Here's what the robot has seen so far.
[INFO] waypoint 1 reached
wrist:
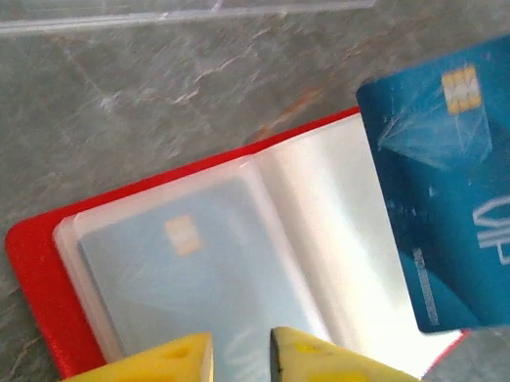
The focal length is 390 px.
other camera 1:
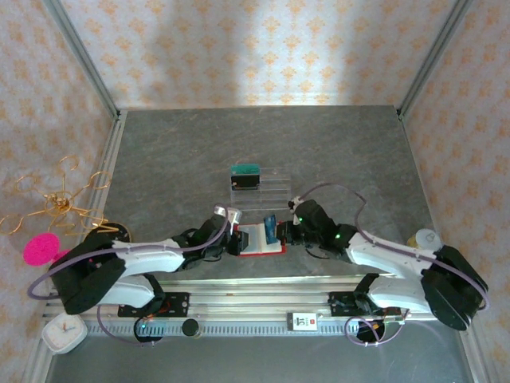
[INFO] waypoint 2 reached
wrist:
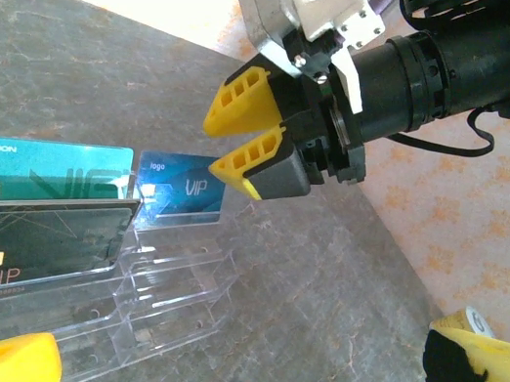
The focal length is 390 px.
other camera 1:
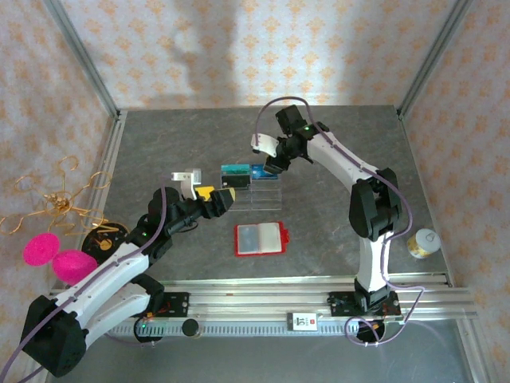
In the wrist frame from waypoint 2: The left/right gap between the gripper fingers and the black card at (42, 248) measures 0.110 m to the left.
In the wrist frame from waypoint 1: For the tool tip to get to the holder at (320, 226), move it 0.027 m to the right, 0.008 m up and 0.049 m forward.
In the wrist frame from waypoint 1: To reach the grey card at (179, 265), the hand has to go left.
